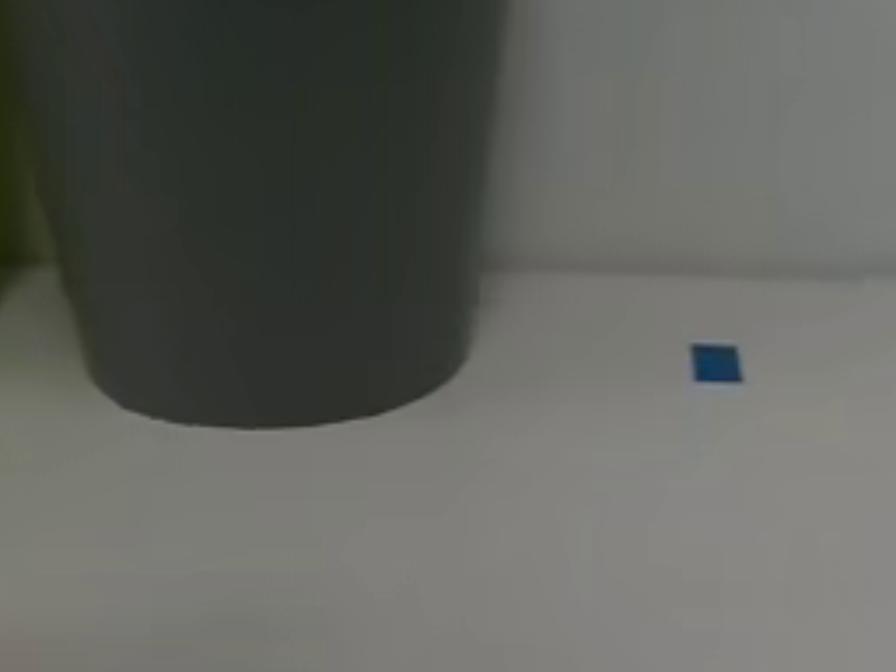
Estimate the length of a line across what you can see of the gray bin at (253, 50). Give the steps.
Real size ~ 16.8 cm
Opposite edges: (10, 71), (500, 58)
Apparent size = sqrt((500 - 10)**2 + (71 - 58)**2) = 490 px
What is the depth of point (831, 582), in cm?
39.4
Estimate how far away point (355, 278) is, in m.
0.470
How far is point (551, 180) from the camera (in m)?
0.621
